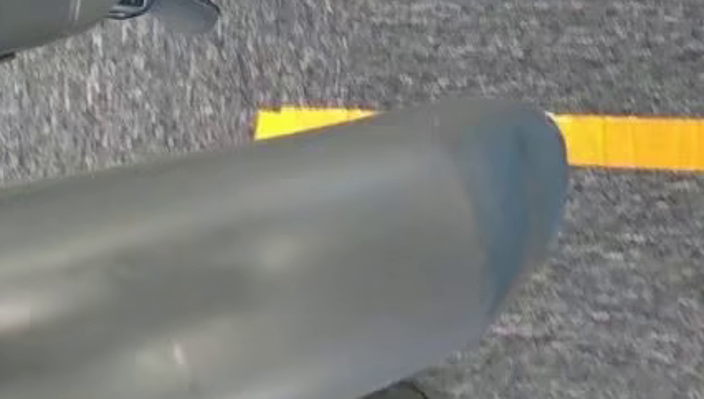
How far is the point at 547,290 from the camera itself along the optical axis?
383mm

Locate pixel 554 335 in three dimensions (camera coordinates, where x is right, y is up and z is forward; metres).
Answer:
(0.105, -0.070, 0.383)

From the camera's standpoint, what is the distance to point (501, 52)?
1.260ft

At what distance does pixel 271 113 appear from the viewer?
39.6 centimetres

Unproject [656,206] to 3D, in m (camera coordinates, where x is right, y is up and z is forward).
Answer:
(0.157, -0.003, 0.377)

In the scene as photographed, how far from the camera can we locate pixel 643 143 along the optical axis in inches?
14.86

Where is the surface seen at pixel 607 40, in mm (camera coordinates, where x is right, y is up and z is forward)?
(134, 84, 379)

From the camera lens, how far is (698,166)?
375mm

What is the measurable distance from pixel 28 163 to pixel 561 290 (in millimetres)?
310

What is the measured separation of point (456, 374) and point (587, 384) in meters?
0.067

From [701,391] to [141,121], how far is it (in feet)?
1.091

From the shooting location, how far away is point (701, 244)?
37.6 centimetres

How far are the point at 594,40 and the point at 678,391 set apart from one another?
0.609ft

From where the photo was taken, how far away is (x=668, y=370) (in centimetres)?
37.8

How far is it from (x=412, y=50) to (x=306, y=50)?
5.9cm

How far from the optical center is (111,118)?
40.6 centimetres

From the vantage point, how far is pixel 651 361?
1.242 feet
